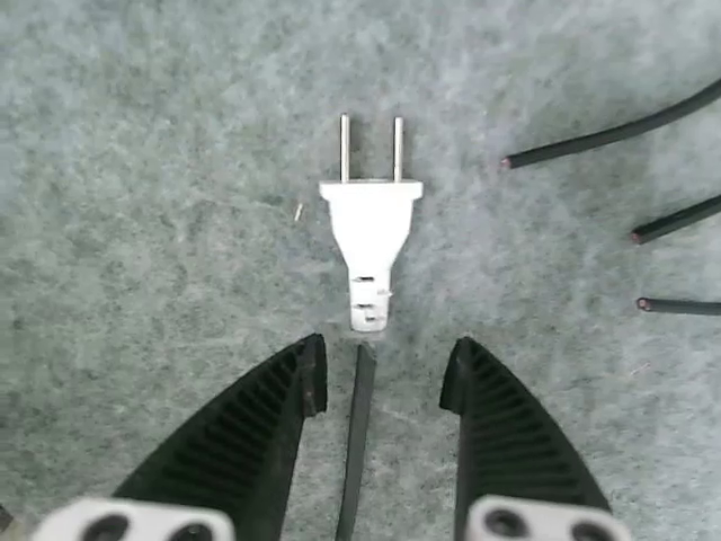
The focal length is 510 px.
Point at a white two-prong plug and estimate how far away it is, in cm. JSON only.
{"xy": [372, 209], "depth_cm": 12.6}
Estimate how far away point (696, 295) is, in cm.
16.6
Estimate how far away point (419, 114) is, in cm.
12.9
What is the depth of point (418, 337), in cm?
15.5
